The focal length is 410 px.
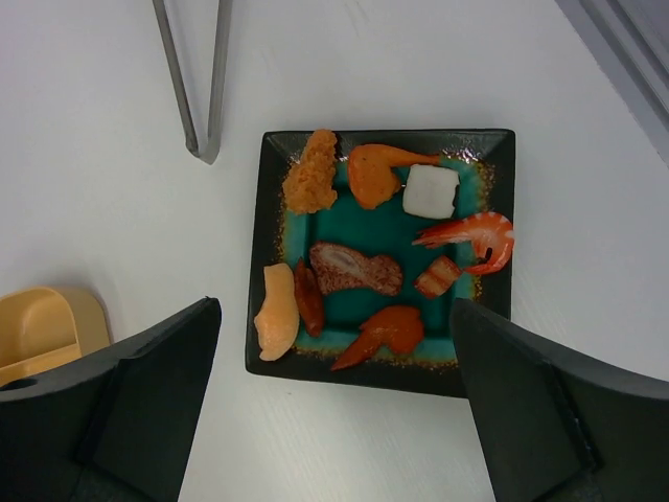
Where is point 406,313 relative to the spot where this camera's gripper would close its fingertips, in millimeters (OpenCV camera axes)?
(55, 26, 173)

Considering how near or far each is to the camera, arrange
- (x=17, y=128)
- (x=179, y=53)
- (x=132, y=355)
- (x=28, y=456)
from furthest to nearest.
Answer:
1. (x=17, y=128)
2. (x=179, y=53)
3. (x=132, y=355)
4. (x=28, y=456)

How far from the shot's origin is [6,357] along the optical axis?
0.38 metres

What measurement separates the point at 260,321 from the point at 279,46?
0.25 metres

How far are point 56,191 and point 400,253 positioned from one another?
348 millimetres

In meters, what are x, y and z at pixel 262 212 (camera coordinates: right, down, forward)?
(-0.064, -0.036, 0.349)

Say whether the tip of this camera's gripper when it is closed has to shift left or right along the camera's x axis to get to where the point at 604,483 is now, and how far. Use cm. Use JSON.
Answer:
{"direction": "right", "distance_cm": 4.6}

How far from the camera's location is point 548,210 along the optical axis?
329mm

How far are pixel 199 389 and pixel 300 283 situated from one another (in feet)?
0.68

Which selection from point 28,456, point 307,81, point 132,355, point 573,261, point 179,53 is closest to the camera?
point 28,456

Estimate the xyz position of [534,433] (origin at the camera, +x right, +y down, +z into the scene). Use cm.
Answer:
(4.3, 3.9, 8.9)

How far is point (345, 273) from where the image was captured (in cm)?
33.8

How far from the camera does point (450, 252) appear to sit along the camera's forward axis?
0.33m

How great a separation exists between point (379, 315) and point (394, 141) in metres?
0.14

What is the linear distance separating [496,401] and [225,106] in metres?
0.36

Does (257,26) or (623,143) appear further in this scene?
(257,26)

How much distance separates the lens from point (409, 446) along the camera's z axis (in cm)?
33.5

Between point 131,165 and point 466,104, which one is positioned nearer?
point 466,104

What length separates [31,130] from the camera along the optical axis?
0.42m

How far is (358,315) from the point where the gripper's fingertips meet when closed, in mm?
193

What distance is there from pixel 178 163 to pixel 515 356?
366 mm

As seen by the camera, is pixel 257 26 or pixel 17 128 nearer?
pixel 257 26

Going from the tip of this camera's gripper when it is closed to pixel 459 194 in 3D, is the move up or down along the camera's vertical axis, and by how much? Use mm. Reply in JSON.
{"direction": "up", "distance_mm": 67}

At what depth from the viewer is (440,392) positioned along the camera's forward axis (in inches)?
12.14

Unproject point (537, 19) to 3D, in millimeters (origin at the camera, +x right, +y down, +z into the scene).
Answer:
(168, -199, 341)

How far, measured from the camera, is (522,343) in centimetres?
9.9

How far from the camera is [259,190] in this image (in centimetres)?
34.9
